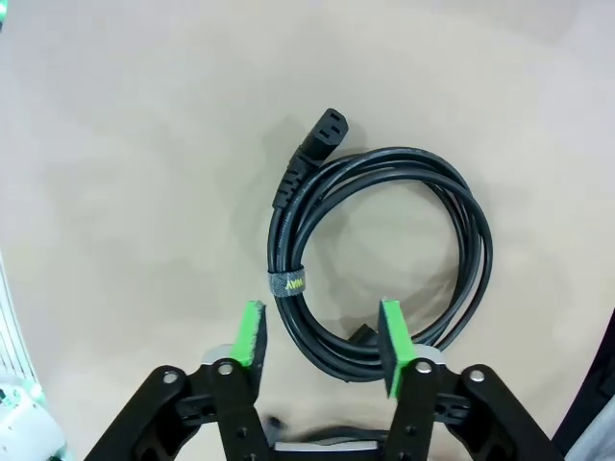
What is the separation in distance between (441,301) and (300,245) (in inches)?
4.77

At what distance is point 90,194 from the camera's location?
21.7 cm

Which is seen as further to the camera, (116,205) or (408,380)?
(116,205)

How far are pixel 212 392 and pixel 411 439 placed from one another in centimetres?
5.7

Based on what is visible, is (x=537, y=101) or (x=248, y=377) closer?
(x=248, y=377)

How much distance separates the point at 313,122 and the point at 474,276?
14.6 cm

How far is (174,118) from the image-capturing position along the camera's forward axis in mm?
204

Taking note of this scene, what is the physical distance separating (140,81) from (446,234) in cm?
23.2

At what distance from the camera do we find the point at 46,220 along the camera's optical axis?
0.222 meters

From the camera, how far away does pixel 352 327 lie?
24.4 cm

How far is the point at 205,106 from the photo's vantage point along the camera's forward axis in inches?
7.98

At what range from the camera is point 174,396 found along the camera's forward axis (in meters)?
0.089

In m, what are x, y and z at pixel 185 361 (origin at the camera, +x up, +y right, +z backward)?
(-0.098, -0.098, -0.253)

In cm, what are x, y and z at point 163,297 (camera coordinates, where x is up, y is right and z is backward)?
(-4.3, -10.6, -23.8)

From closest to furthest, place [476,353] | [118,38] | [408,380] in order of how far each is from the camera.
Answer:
[408,380] < [118,38] < [476,353]

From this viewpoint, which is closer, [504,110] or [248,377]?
[248,377]

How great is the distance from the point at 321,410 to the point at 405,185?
0.627 feet

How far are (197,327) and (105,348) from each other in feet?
0.314

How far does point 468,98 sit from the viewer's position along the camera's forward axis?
0.657ft

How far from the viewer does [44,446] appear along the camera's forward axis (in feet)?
1.368

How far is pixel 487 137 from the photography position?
207 mm

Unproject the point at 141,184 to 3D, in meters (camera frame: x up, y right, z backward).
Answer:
(0.036, -0.114, -0.216)

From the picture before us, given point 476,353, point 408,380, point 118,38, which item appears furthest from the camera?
point 476,353
